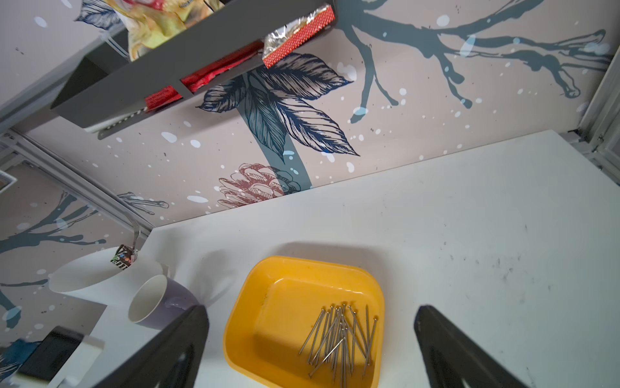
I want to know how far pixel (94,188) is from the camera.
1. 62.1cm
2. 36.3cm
1. 62.1cm
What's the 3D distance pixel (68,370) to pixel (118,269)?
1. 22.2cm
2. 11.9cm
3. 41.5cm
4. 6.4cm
3. 41.5cm
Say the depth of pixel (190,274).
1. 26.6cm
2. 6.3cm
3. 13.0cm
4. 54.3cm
4. 54.3cm
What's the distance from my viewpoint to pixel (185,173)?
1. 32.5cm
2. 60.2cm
2. 60.2cm
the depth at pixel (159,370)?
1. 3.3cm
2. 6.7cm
2. 6.7cm
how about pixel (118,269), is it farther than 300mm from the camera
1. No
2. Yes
2. Yes
